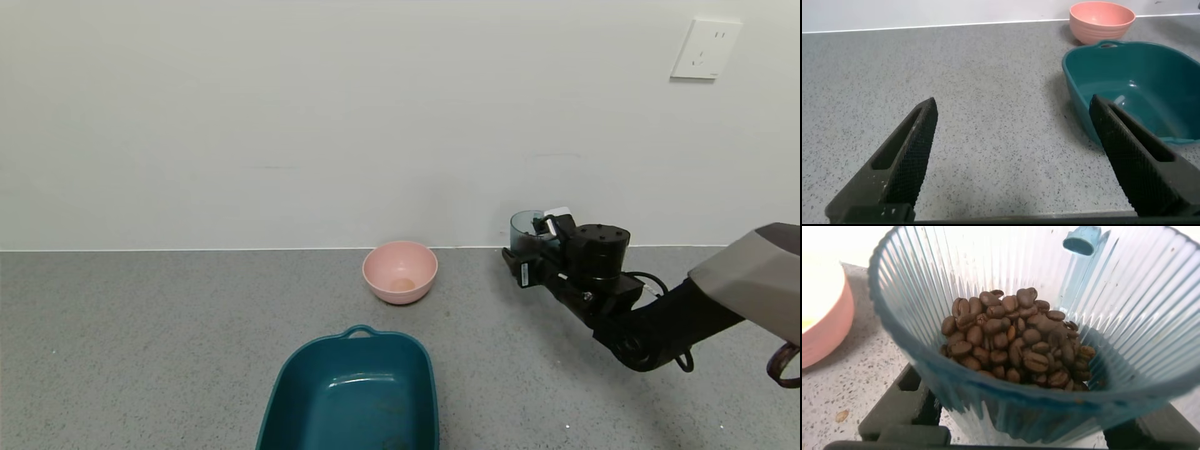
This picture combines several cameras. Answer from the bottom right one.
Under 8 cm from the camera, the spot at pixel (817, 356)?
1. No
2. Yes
1. No
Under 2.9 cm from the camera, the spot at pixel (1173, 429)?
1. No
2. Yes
1. No
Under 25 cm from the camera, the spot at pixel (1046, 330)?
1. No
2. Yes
2. Yes
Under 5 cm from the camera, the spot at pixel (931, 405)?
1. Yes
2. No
2. No
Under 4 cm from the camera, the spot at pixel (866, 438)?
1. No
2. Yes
1. No
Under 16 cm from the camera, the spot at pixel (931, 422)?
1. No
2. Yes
2. Yes
